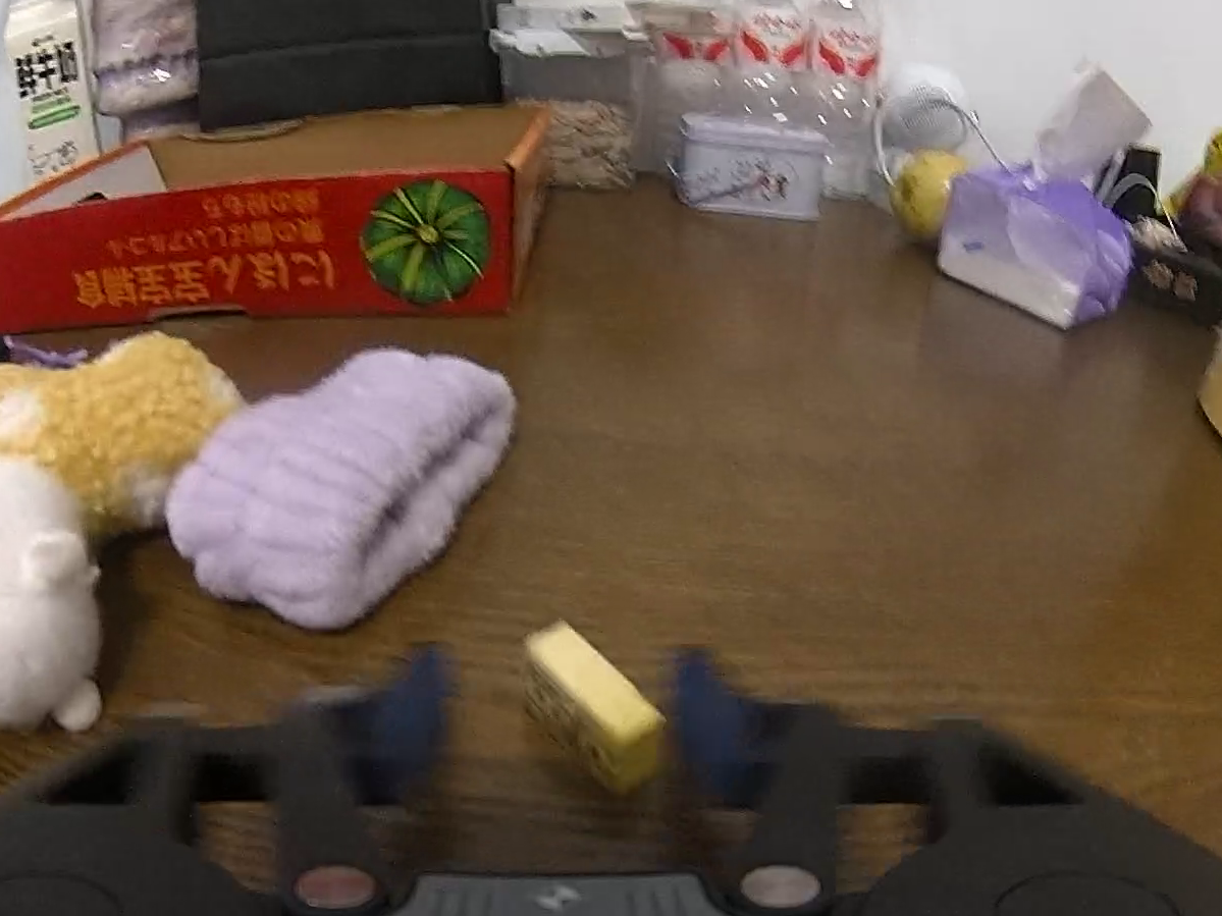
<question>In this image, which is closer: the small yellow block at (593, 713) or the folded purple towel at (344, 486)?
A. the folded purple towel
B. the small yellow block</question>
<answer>B.</answer>
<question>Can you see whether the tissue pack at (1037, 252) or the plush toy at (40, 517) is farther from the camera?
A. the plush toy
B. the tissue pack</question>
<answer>B.</answer>
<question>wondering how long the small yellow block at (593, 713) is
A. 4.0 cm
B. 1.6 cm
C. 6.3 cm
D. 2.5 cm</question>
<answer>A.</answer>
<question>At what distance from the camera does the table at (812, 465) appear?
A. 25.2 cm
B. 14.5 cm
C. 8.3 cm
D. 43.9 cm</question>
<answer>A.</answer>
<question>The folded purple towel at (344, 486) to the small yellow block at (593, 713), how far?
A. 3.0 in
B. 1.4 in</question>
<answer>A.</answer>
